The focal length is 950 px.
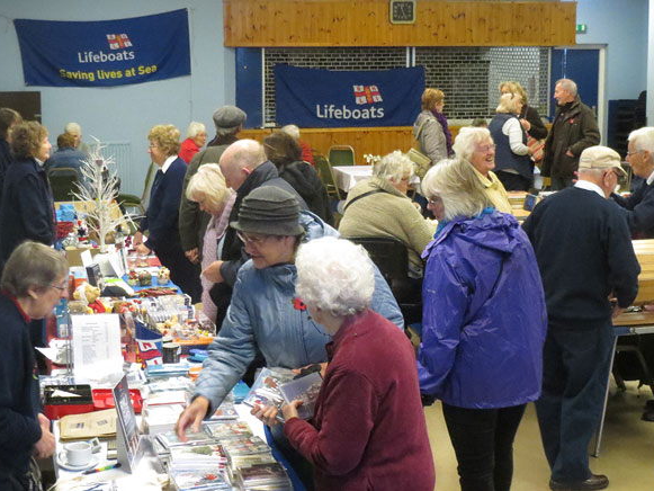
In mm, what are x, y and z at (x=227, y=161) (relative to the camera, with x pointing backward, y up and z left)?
(-4818, 426, 504)

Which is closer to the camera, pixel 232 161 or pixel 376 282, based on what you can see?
pixel 376 282

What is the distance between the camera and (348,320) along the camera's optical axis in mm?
2619

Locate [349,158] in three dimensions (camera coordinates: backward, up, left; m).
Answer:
(-13.15, 1.21, -0.31)

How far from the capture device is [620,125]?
16153 millimetres

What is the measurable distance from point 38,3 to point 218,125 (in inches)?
261

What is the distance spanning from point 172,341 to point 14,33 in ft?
30.0

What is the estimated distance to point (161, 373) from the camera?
154 inches

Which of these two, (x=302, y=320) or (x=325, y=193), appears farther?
(x=325, y=193)

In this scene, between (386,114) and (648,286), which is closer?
(648,286)

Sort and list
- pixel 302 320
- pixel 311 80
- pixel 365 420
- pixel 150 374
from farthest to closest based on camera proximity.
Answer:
pixel 311 80, pixel 150 374, pixel 302 320, pixel 365 420

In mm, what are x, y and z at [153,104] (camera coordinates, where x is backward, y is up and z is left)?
(-12845, 1913, 2348)

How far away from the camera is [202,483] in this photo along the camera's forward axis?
9.28ft

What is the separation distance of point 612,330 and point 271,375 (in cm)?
228

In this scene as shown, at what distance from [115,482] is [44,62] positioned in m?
10.3

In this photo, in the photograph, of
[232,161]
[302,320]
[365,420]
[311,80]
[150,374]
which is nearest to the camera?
[365,420]

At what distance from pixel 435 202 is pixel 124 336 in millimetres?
1535

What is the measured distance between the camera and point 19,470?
3.09m

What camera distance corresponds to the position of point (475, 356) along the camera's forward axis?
137 inches

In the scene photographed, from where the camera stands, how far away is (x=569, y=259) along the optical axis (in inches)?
173

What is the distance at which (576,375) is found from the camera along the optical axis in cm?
455

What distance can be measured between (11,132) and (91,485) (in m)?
3.94

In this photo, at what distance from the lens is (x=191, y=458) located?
294cm
